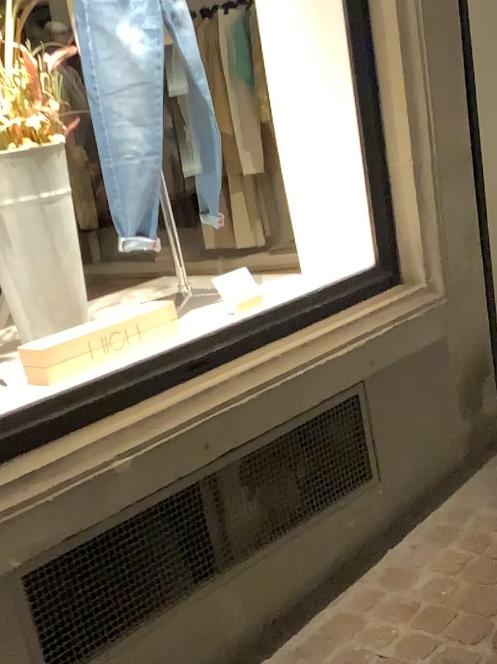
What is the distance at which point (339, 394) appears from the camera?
2.67 m

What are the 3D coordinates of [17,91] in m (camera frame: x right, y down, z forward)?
(-0.57, -0.59, 2.63)

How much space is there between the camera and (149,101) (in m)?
2.89

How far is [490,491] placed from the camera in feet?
9.43

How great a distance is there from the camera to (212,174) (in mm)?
3127

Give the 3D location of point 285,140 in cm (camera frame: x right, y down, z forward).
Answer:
(11, -58, 322)

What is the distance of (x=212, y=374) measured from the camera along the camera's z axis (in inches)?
96.3

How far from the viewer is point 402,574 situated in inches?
101

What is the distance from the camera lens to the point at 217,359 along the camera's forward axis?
2.51 m

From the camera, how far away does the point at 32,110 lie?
2.65 m

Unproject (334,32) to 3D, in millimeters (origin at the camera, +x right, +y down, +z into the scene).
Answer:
(242, -835, 2979)

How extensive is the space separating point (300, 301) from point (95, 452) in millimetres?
899

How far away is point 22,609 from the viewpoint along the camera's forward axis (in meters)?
1.98
